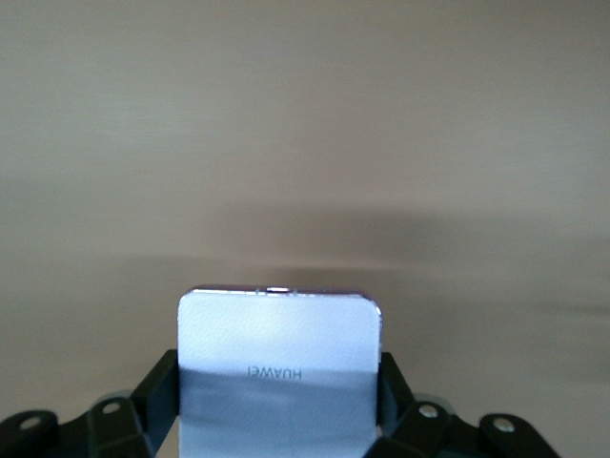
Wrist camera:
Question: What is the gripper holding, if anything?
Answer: A pale Huawei phone

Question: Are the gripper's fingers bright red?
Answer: No, they are black.

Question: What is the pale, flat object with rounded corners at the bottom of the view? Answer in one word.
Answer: Phone

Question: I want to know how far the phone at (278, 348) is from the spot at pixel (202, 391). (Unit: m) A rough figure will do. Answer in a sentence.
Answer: The direct distance between the phone at (278, 348) and the spot at pixel (202, 391) works out to 0.03 m.

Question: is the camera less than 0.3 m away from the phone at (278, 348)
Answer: Yes.

